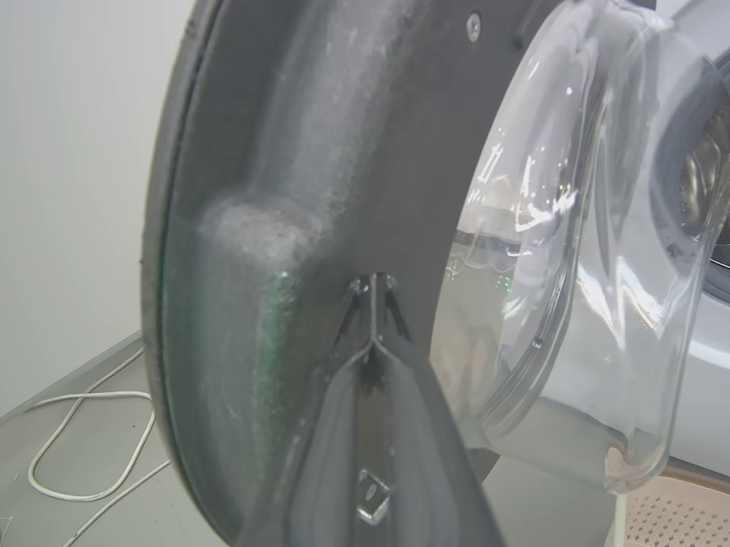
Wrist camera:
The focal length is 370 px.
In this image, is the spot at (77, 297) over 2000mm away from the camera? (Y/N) N
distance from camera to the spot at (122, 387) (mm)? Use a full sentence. The camera's distance to the spot at (122, 387) comes out to 846mm.
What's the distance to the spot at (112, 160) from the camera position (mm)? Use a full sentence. The spot at (112, 160) lies at roughly 729mm from the camera.
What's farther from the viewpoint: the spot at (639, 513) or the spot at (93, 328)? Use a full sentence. In this photo, of the spot at (639, 513) and the spot at (93, 328), the more distant one is the spot at (93, 328).
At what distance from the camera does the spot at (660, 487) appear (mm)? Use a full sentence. The depth of the spot at (660, 487) is 435mm.
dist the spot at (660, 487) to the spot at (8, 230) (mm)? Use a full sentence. A straight line from the spot at (660, 487) to the spot at (8, 230) would be 1064mm long.
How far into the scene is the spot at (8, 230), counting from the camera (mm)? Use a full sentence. The camera is separated from the spot at (8, 230) by 649mm.
